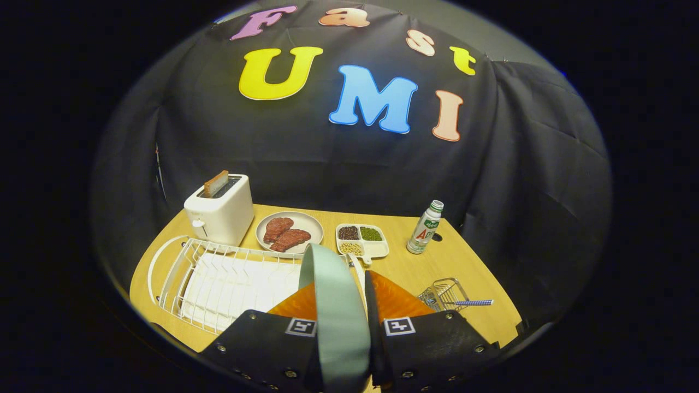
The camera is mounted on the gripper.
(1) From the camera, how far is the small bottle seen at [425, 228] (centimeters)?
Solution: Approximately 46.4 centimeters.
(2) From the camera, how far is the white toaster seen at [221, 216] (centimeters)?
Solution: Approximately 31.6 centimeters.
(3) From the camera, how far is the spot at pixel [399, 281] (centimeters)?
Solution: Approximately 40.8 centimeters.
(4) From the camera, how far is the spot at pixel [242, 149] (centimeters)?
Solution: Approximately 56.0 centimeters.
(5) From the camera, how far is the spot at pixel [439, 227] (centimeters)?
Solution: Approximately 68.3 centimeters.
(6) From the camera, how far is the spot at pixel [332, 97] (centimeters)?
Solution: Approximately 56.5 centimeters.
